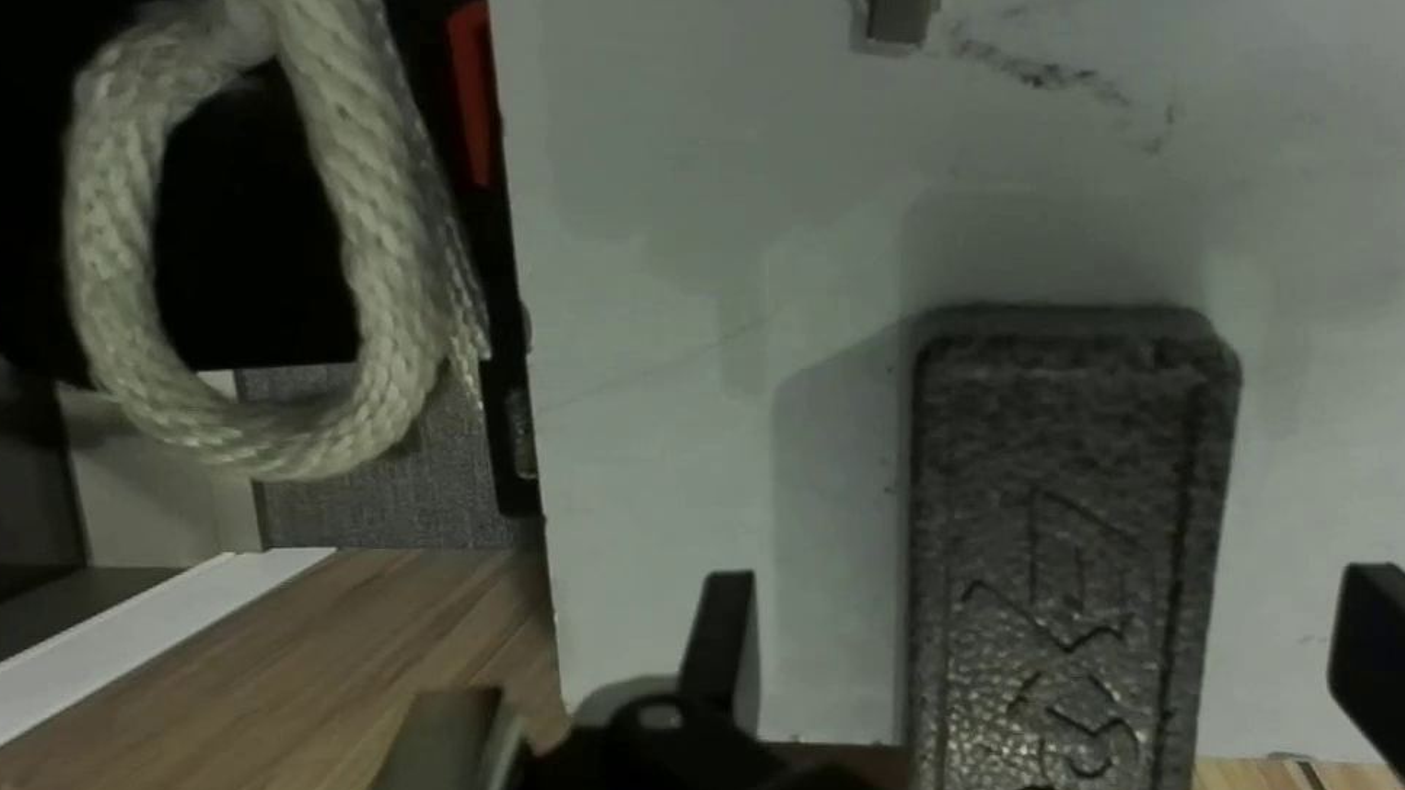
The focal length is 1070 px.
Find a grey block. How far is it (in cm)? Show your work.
Pixel: (1071, 397)
Endpoints: (910, 577), (1212, 581)
Size in the image = sqrt((1212 - 910)^2 + (581 - 577)^2) = 302 px
Physical size ≈ 4.9 cm
Distance from the camera = focal length * physical size / size in the image = 1070 * 4.9 / 302 = 17.4 cm
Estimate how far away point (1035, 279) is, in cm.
18.7
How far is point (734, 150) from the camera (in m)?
0.186
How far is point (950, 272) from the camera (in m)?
0.188
